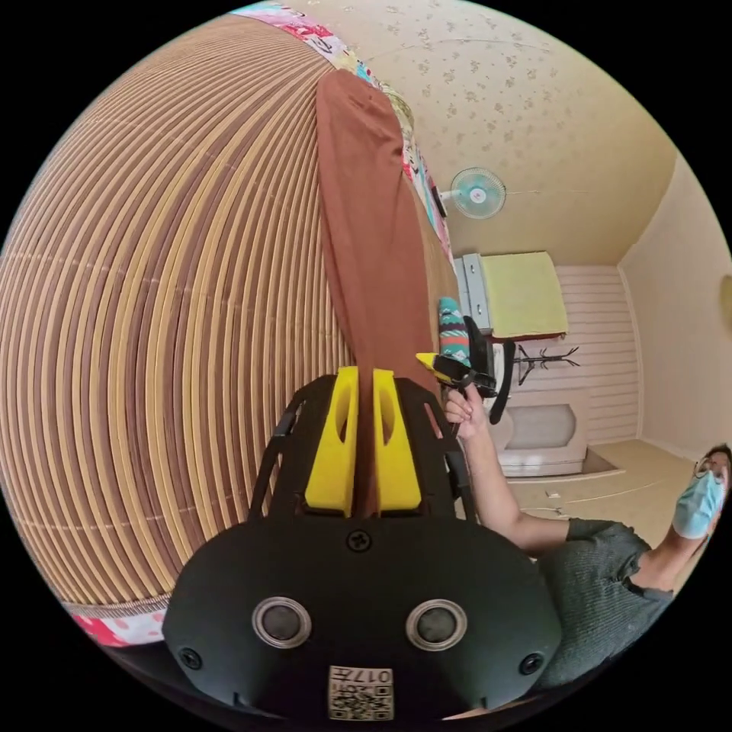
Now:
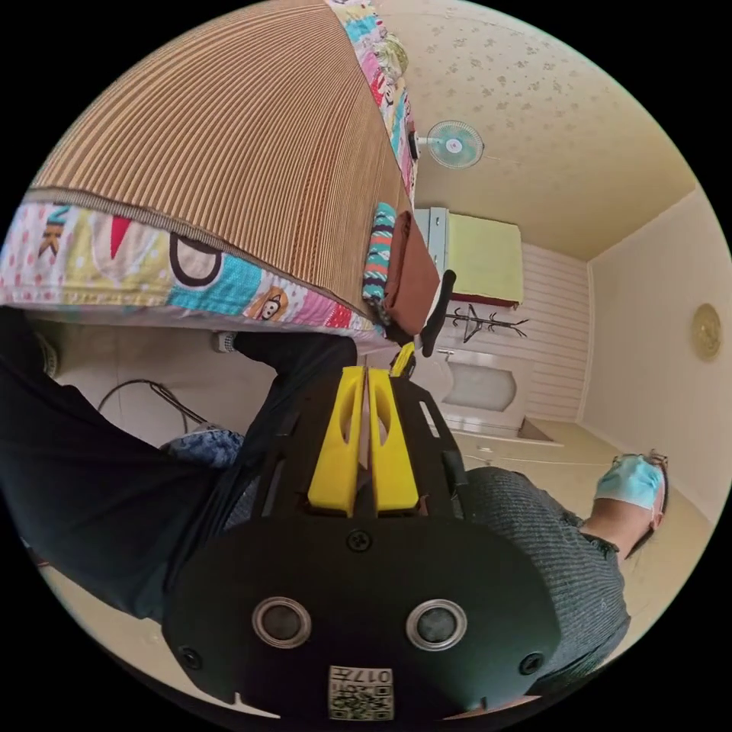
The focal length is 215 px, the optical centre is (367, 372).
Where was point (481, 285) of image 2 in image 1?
[526, 324]
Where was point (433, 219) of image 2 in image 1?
[468, 268]
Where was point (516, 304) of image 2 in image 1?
[563, 334]
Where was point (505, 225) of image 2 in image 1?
[535, 254]
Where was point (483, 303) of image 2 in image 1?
[530, 341]
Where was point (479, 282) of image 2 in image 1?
[524, 321]
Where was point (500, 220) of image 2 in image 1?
[530, 252]
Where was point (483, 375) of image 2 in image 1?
[542, 413]
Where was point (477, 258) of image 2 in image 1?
[517, 297]
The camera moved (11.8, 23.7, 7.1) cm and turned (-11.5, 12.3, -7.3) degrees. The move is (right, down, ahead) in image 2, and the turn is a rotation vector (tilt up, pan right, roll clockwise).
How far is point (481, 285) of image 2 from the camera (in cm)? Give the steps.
Same point in image 1: (526, 324)
Lens distortion: too large to triangulate
Depth by eye ≈ 217.7 cm
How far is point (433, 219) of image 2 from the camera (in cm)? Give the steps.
Same point in image 1: (468, 268)
Lens distortion: too large to triangulate
Depth by eye ≈ 207.0 cm
